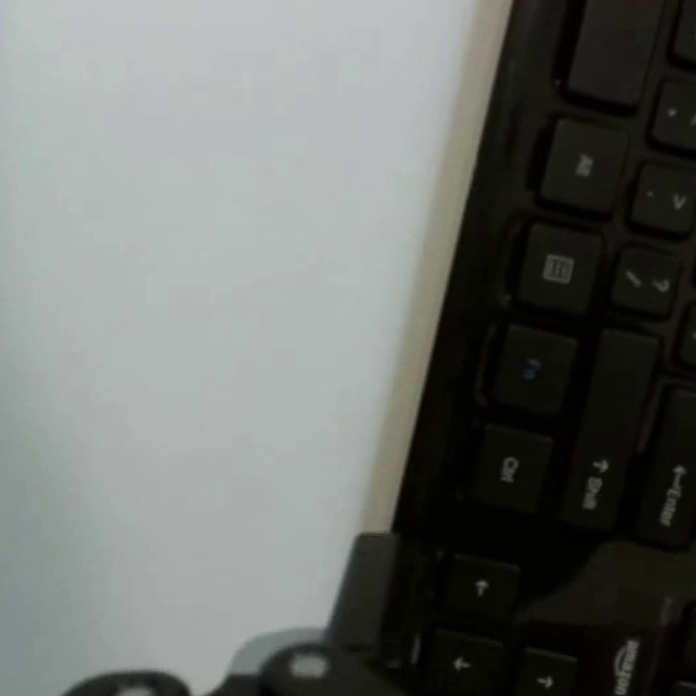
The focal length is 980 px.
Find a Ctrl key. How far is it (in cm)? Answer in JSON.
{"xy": [515, 450], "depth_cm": 23.0}
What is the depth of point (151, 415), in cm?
23.3
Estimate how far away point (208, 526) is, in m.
0.24
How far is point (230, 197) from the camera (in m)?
0.23
